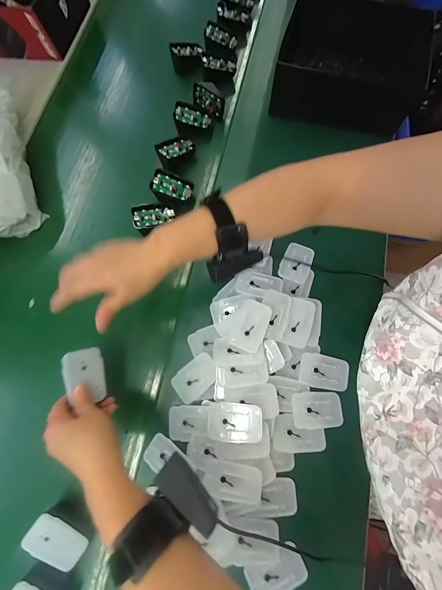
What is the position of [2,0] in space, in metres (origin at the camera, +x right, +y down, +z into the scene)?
(-0.395, -0.533, 0.463)

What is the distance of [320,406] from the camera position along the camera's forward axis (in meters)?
0.344

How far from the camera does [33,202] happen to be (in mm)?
446

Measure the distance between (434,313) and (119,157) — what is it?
185.5cm

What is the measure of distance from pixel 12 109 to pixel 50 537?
2.134ft

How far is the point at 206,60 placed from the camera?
48.9 centimetres

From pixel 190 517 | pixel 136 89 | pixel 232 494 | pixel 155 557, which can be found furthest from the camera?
pixel 136 89

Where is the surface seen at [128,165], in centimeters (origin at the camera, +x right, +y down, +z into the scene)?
(-60.3, -84.8, 167.5)

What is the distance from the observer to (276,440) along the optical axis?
33.5 centimetres

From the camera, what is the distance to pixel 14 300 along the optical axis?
54.9 centimetres

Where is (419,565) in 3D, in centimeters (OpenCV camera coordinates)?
(12.4, 16.8, 16.0)

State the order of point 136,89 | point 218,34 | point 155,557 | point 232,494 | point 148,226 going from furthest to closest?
point 136,89 → point 218,34 → point 148,226 → point 232,494 → point 155,557

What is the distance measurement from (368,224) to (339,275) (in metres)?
0.123

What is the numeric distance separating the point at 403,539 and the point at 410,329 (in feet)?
0.488

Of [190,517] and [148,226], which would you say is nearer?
[190,517]

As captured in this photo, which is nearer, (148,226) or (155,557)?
(155,557)

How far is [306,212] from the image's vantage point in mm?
280

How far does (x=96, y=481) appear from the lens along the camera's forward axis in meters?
0.236

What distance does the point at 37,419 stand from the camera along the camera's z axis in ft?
2.570

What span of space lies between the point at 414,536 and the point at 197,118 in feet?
1.953

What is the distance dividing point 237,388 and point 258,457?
84 millimetres

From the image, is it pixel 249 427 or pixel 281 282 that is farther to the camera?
pixel 281 282

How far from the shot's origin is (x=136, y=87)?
1715mm
